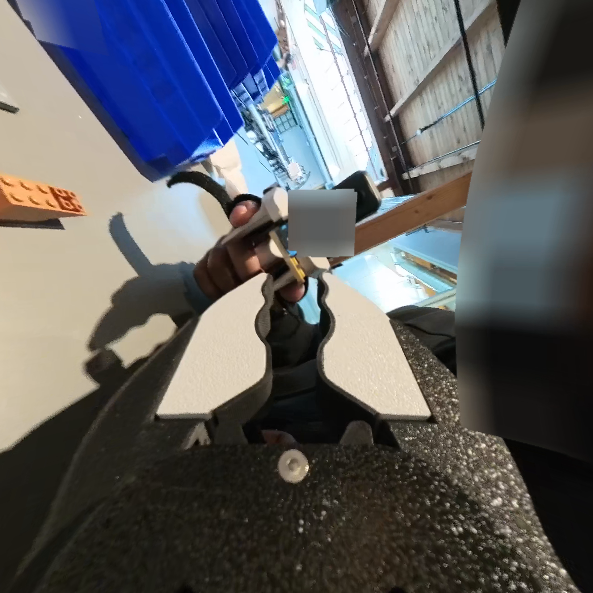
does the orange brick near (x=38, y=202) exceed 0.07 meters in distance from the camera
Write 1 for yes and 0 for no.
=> 1
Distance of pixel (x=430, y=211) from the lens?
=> 159.5 centimeters
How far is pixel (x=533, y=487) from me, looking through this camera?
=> 16.7 centimeters
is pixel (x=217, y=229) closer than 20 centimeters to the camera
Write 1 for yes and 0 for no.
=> 0
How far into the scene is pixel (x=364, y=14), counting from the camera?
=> 471.7 centimeters
